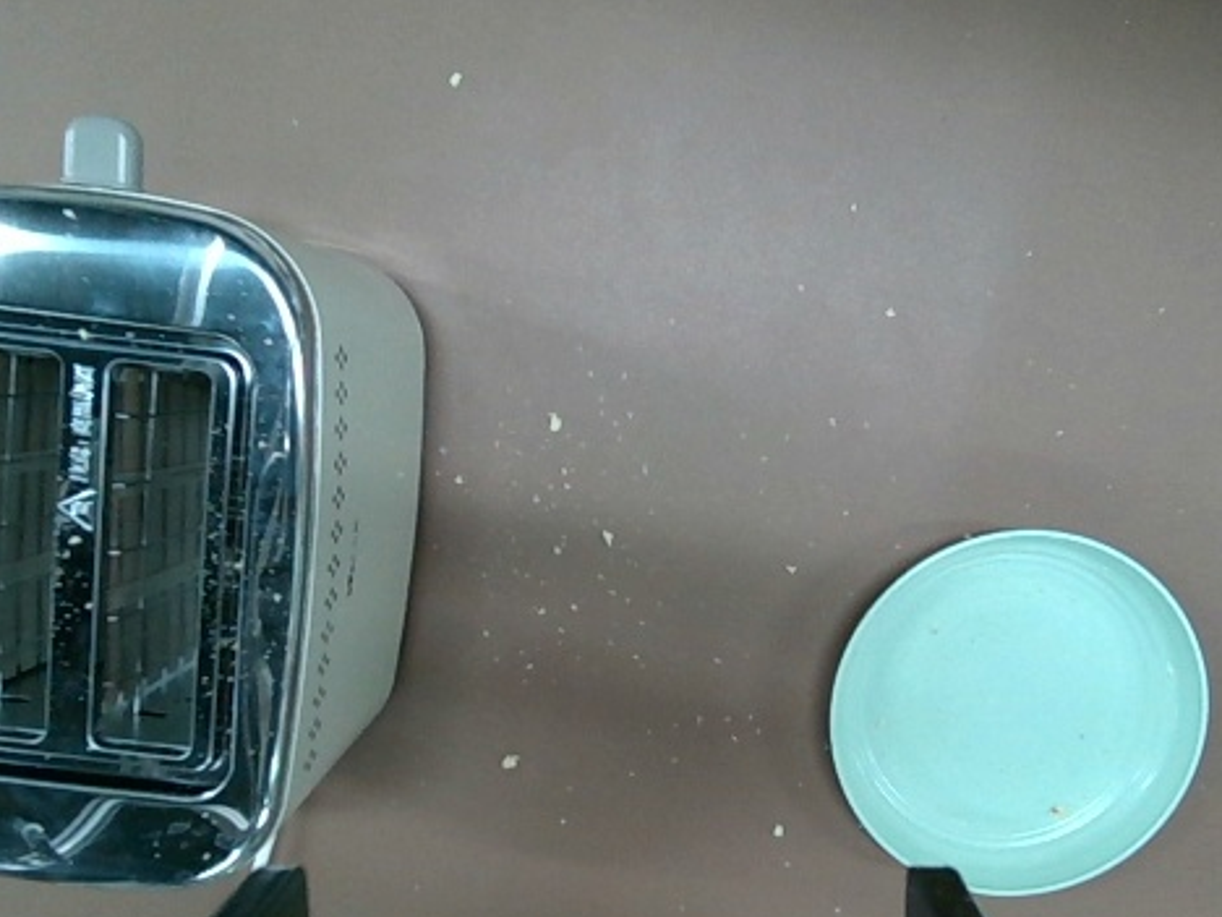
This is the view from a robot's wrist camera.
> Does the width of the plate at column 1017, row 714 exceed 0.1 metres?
Yes
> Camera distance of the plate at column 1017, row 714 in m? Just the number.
0.542
